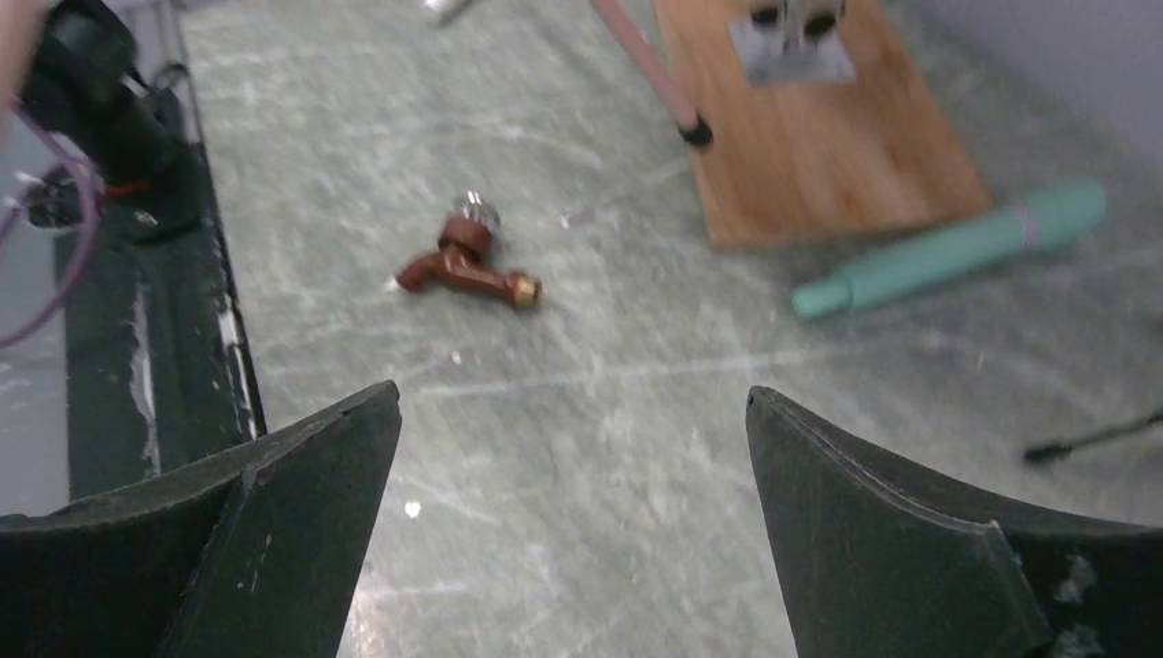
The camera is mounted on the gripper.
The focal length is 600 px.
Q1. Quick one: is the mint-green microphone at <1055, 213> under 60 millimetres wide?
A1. Yes

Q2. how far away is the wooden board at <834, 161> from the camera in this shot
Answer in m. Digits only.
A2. 0.485

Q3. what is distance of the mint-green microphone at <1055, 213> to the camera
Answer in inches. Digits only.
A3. 16.3

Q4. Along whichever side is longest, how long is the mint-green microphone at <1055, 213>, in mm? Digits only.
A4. 238

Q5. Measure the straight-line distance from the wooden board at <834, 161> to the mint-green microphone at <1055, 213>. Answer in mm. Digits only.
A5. 156

